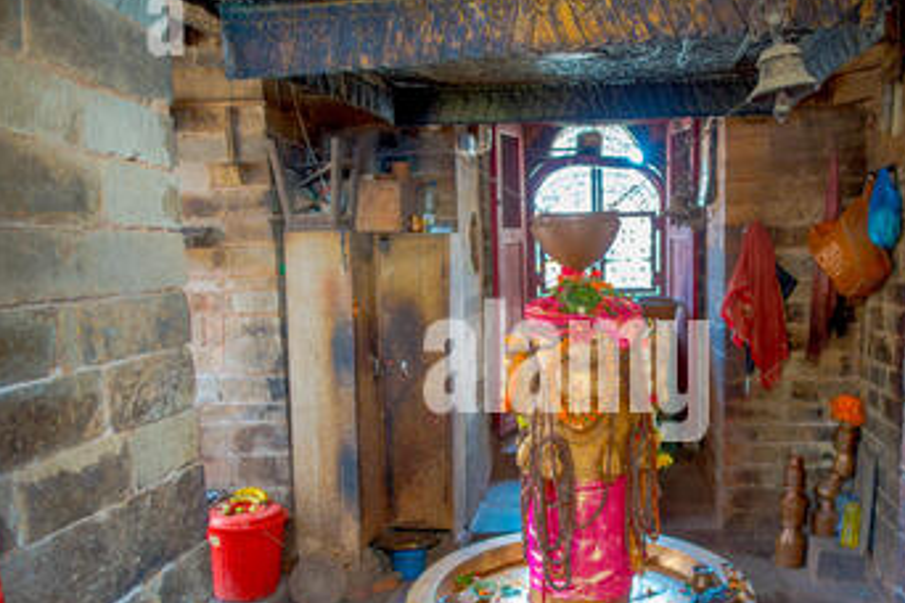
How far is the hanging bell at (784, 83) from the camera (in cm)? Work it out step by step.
Edge pixels: (749, 101), (802, 53)
Real size ≈ 25.6 cm
Size in the image = √((802 - 749)² + (101 - 53)²) = 72 px
Focal length ≈ 780 px
Depth = focal length · real size / size in the image = 780 · 25.6 / 72 = 277.3 cm
